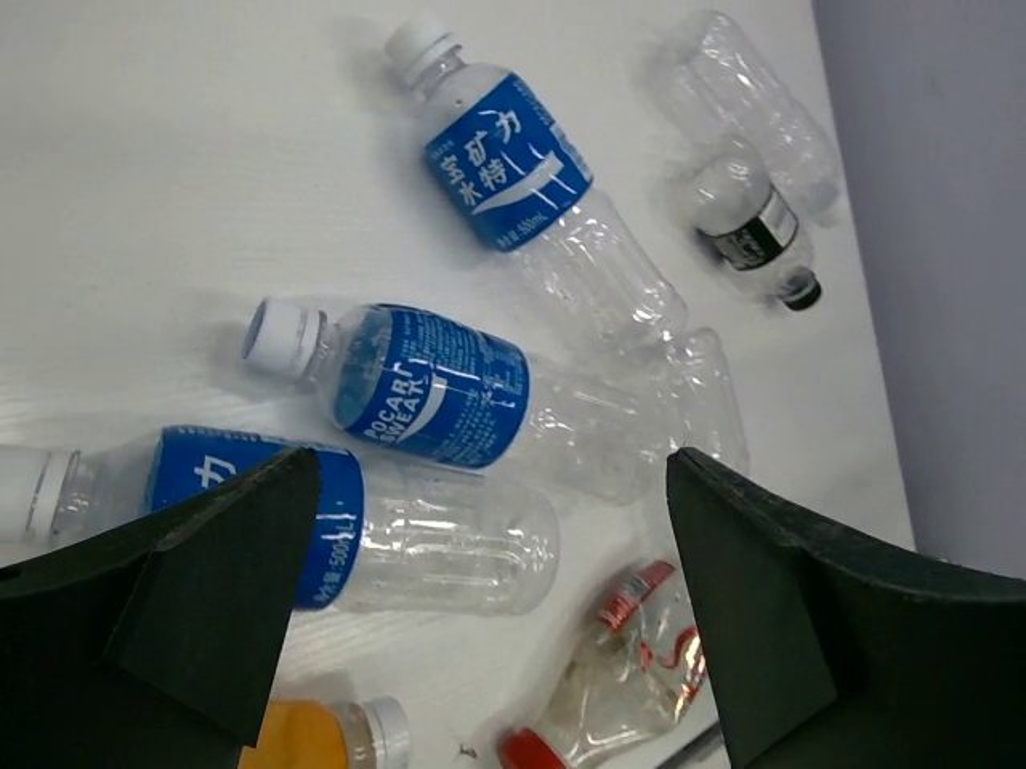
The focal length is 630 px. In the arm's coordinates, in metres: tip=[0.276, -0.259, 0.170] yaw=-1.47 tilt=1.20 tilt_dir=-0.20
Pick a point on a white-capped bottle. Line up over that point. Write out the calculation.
White-capped bottle: pixel (500, 156)
Where the gripper would land: (341, 484)
Gap right in the picture ≈ 0.068 m
Gap up in the picture ≈ 0.155 m
Picture right, in the arm's axes = (cos(yaw), sin(yaw)) = (cos(-1.47), sin(-1.47)) = (0.101, -0.995)
Picture up, in the arm's axes = (-sin(yaw), cos(yaw)) = (0.995, 0.101)
Move = gap right × picture right + gap up × picture up = 0.068 × (0.101, -0.995) + 0.155 × (0.995, 0.101) = (0.161, -0.052) m
Goal = tip + move = (0.276, -0.259) + (0.161, -0.052) = (0.437, -0.311) m
Distance to move = √(0.161² + (-0.052)²) = 0.169 m
Lined up before moving (within 0.02 m)? 0.169 ≥ 0.02, so no
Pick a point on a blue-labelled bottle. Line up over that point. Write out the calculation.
Blue-labelled bottle: pixel (411, 380)
Where the gripper would land: (341, 484)
Gap right in the picture ≈ 0.024 m
Gap up in the picture ≈ 0.041 m
Picture right, in the arm's axes = (cos(yaw), sin(yaw)) = (cos(-1.47), sin(-1.47)) = (0.101, -0.995)
Picture up, in the arm's axes = (-sin(yaw), cos(yaw)) = (0.995, 0.101)
Move = gap right × picture right + gap up × picture up = 0.024 × (0.101, -0.995) + 0.041 × (0.995, 0.101) = (0.043, -0.020) m
Goal = tip + move = (0.276, -0.259) + (0.043, -0.020) = (0.319, -0.279) m
Distance to move = √(0.043² + (-0.020)²) = 0.047 m
Lined up before moving (within 0.02 m)? 0.047 ≥ 0.02, so no
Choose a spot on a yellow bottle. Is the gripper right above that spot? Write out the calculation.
Yellow bottle: pixel (305, 736)
Where the gripper would land: (341, 484)
Gap right in the picture ≈ -0.004 m
Gap up in the picture ≈ -0.087 m
Picture right, in the arm's axes = (cos(yaw), sin(yaw)) = (cos(-1.47), sin(-1.47)) = (0.101, -0.995)
Picture up, in the arm's axes = (-sin(yaw), cos(yaw)) = (0.995, 0.101)
Move = gap right × picture right + gap up × picture up = -0.004 × (0.101, -0.995) + (-0.087) × (0.995, 0.101) = (-0.087, -0.005) m
Goal = tip + move = (0.276, -0.259) + (-0.087, -0.005) = (0.189, -0.264) m
Distance to move = √((-0.087)² + (-0.005)²) = 0.087 m
Lined up (within 0.02 m)? 0.087 ≥ 0.02, so no
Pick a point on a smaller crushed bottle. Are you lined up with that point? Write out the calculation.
Smaller crushed bottle: pixel (632, 680)
Where the gripper would land: (341, 484)
Gap right in the picture ≈ 0.177 m
Gap up in the picture ≈ -0.097 m
Picture right, in the arm's axes = (cos(yaw), sin(yaw)) = (cos(-1.47), sin(-1.47)) = (0.101, -0.995)
Picture up, in the arm's axes = (-sin(yaw), cos(yaw)) = (0.995, 0.101)
Move = gap right × picture right + gap up × picture up = 0.177 × (0.101, -0.995) + (-0.097) × (0.995, 0.101) = (-0.079, -0.186) m
Goal = tip + move = (0.276, -0.259) + (-0.079, -0.186) = (0.197, -0.445) m
Distance to move = √((-0.079)² + (-0.186)²) = 0.202 m
Lined up (within 0.02 m)? 0.202 ≥ 0.02, so no
